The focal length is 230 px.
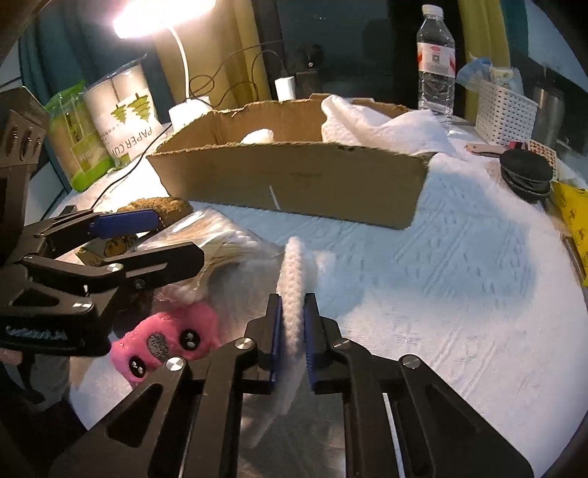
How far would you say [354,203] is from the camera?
0.518 feet

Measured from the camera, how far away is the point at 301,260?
128 millimetres

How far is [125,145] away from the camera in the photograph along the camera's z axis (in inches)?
14.10

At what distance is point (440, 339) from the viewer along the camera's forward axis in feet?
0.335

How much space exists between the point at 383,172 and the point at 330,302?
0.087 meters

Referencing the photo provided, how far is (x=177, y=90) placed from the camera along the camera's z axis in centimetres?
47.5

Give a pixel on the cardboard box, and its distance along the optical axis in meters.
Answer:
(294, 177), 0.156 meters

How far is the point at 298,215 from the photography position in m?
0.192

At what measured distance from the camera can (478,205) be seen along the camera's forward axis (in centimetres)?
16.5

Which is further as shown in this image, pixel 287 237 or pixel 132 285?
pixel 287 237

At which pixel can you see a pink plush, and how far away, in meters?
(169,338), 0.099 meters

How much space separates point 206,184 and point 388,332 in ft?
0.628

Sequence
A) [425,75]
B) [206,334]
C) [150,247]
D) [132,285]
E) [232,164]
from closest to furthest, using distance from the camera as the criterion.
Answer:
[132,285], [206,334], [150,247], [232,164], [425,75]

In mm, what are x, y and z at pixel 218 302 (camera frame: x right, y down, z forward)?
(-48, 41, 143)

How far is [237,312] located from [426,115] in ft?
0.674

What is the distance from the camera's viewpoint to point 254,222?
195mm

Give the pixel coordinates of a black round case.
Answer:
[527, 171]

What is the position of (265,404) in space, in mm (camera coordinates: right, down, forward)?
(-12, 77, 85)

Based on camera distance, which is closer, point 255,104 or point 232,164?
point 232,164

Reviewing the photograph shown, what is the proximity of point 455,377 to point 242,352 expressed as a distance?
116mm
